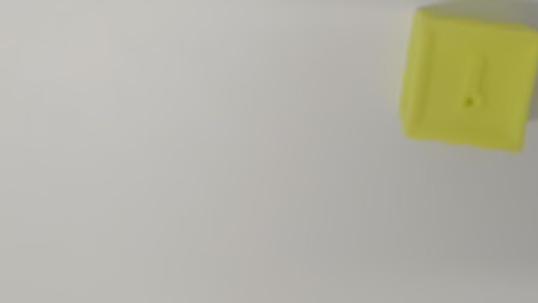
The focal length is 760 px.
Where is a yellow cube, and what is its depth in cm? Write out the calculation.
Location: (470, 68)
Opposite edges: (406, 72), (532, 90)
Size in the image = √((532 − 406)² + (90 − 72)²) = 127 px
Actual size ≈ 5.6 cm
Depth = focal length × actual size ÷ size in the image = 760 × 5.6 ÷ 127 = 33.5 cm
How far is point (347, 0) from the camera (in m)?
0.378
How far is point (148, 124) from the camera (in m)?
0.392
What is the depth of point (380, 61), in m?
0.386
